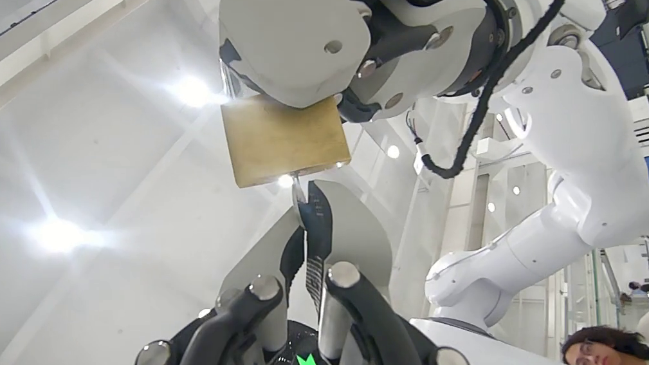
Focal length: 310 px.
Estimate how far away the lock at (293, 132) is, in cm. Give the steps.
Real size ≈ 5.0 cm
Edges: (227, 147), (341, 122)
Size in pixels = sqrt((341 - 227)^2 + (147 - 122)^2) = 117 px
Depth = focal length * real size / size in pixels = 310 * 5.0 / 117 = 13.2 cm
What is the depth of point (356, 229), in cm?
11.4
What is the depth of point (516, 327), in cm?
484.5
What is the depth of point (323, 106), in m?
0.13
